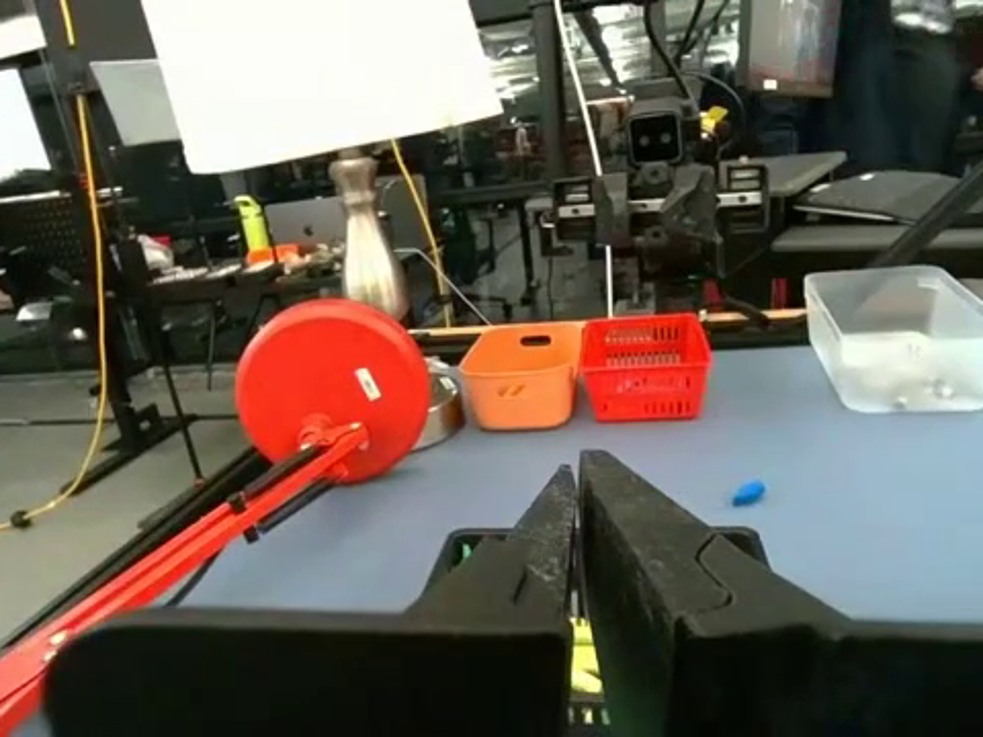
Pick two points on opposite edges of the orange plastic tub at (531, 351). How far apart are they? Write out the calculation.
Real size ≈ 9.8 cm
Opposite edges: (463, 376), (576, 376)
Apparent size = 576 − 463 = 113 px
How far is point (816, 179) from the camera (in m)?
1.135
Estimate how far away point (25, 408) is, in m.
3.395
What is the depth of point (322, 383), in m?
0.491
